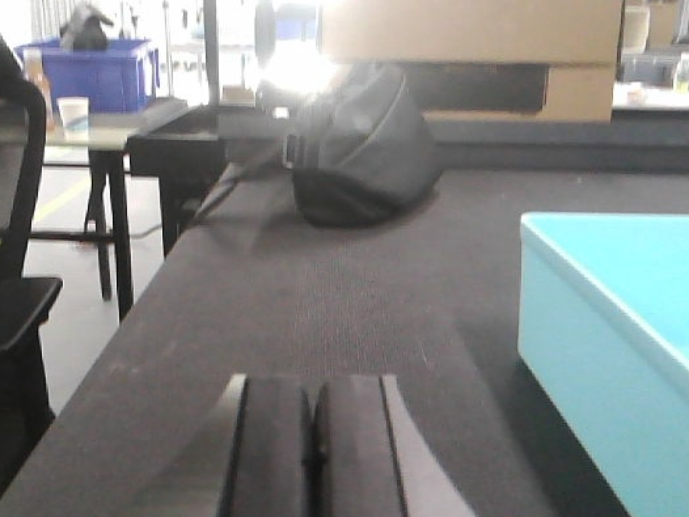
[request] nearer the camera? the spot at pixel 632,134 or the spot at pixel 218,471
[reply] The spot at pixel 218,471.
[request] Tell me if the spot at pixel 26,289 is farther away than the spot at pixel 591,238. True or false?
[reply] True.
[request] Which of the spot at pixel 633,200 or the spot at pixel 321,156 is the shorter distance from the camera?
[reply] The spot at pixel 321,156.
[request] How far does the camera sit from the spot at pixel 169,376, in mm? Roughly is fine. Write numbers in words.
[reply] Four hundred thirty-six millimetres.
